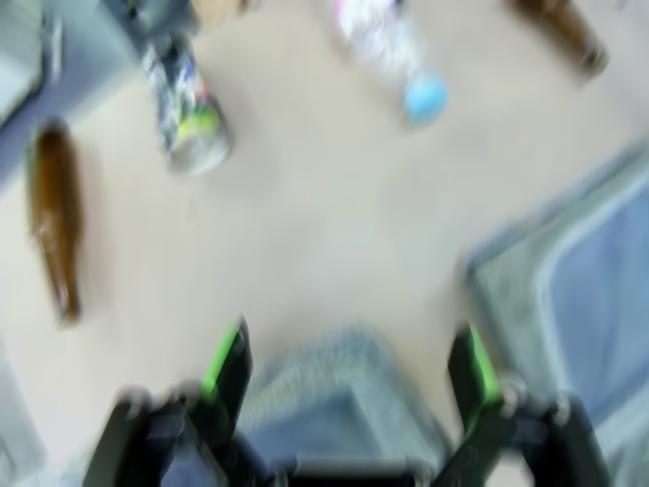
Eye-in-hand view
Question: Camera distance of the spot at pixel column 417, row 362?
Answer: about 262 millimeters

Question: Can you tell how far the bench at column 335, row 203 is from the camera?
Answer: about 280 millimeters

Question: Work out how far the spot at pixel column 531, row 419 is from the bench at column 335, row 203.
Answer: about 216 millimeters

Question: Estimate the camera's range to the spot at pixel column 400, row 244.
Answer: about 271 millimeters

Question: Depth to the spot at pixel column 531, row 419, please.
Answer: about 89 millimeters

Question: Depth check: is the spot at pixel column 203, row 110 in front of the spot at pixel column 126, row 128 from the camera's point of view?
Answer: yes

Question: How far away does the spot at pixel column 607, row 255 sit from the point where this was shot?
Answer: about 246 millimeters

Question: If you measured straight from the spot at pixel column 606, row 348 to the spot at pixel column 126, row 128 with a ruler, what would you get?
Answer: about 486 millimeters

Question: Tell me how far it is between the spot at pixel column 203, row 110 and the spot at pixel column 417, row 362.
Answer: about 250 millimeters

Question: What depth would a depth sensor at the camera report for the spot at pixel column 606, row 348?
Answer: about 239 millimeters

